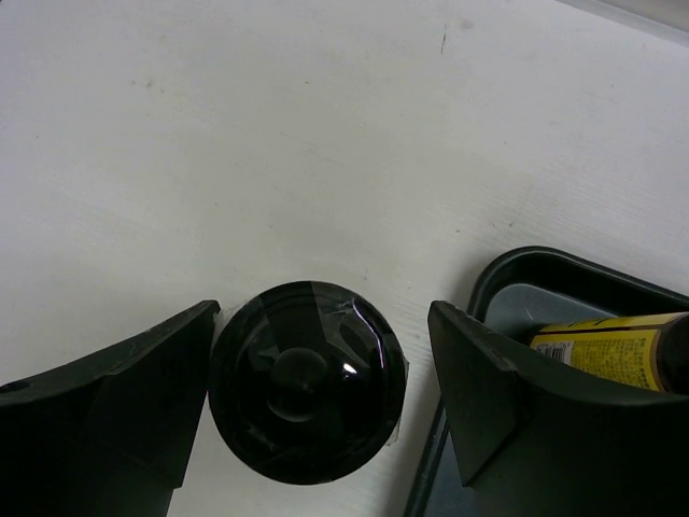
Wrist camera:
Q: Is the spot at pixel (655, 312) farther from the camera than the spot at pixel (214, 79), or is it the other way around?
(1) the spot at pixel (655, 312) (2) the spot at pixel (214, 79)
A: 2
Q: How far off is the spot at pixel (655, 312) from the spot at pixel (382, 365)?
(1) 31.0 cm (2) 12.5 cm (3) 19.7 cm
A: 3
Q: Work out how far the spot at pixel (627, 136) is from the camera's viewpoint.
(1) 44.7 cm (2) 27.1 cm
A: 2
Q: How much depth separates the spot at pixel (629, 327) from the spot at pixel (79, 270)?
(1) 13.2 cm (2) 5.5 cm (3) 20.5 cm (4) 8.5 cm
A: 4
